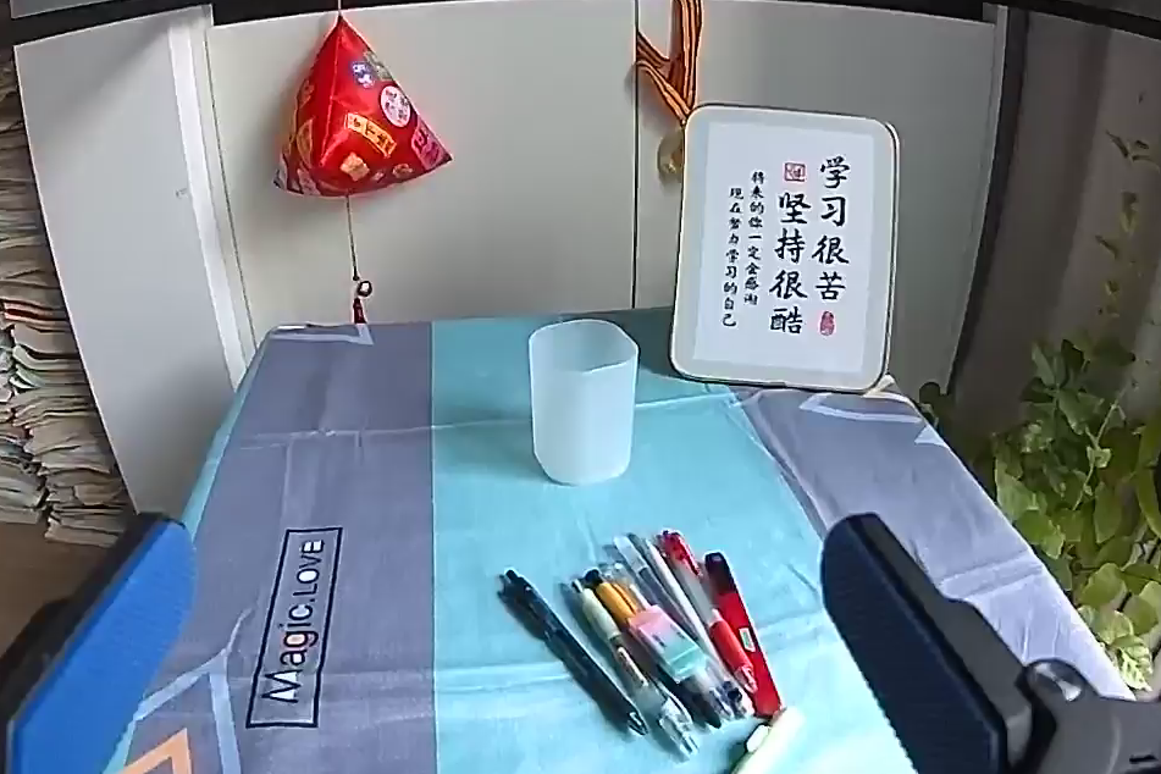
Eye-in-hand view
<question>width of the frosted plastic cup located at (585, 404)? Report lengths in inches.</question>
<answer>~3 inches</answer>
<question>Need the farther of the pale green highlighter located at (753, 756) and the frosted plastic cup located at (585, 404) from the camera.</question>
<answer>the frosted plastic cup</answer>
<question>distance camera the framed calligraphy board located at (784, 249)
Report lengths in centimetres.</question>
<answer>~62 centimetres</answer>
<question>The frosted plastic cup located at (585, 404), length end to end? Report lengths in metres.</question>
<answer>~0.12 metres</answer>
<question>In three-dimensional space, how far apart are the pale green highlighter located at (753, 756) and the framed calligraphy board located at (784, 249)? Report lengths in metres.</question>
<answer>~0.43 metres</answer>
